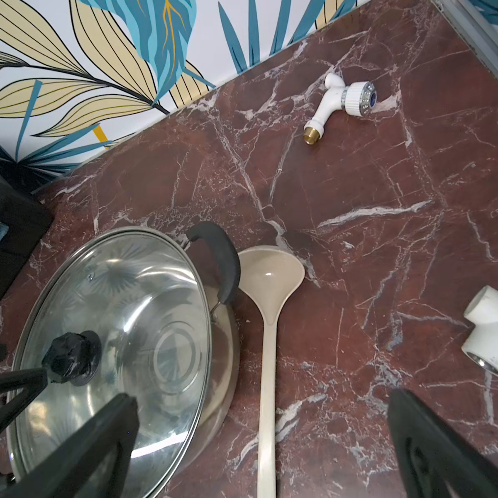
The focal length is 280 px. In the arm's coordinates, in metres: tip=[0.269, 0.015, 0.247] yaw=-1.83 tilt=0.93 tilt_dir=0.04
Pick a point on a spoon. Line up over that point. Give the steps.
Spoon: pixel (268, 344)
Going straight down, the gripper lands at: (342, 385)
Error right in the picture ≈ -0.081 m
Error up in the picture ≈ 0.041 m
Picture right, in the arm's axes = (cos(yaw), sin(yaw)) = (cos(-1.83), sin(-1.83)) = (-0.256, -0.967)
Picture up, in the arm's axes = (-sin(yaw), cos(yaw)) = (0.967, -0.256)
Move = error right × picture right + error up × picture up = -0.081 × (-0.256, -0.967) + 0.041 × (0.967, -0.256) = (0.060, 0.068) m
Target = tip + move = (0.269, 0.015) + (0.060, 0.068) = (0.329, 0.083) m
Distance to move = √(0.060² + 0.068²) = 0.091 m
Lined up before moving (within 0.02 m)? 0.091 ≥ 0.02, so no
